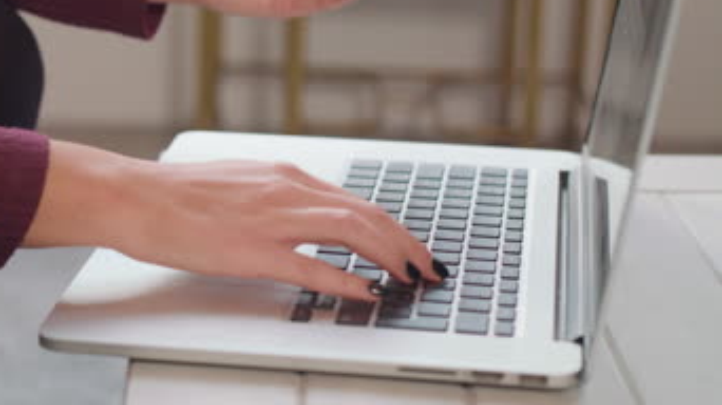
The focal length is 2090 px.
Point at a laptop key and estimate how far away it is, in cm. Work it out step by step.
Pixel: (414, 323)
Endpoints: (376, 323), (446, 323)
Apparent span = 446 - 376 = 70 px
True span ≈ 3.2 cm
Distance = focal length × true span / apparent span = 2090 × 3.2 / 70 = 95.5 cm
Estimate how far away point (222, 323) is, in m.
0.971
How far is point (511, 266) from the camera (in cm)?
103.9
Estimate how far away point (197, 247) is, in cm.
99.4
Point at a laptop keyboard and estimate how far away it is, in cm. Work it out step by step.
Pixel: (450, 235)
Endpoints: (294, 321), (524, 203)
Apparent span = √((524 - 294)² + (321 - 203)²) = 259 px
True span ≈ 13.3 cm
Distance = focal length × true span / apparent span = 2090 × 13.3 / 259 = 107.3 cm
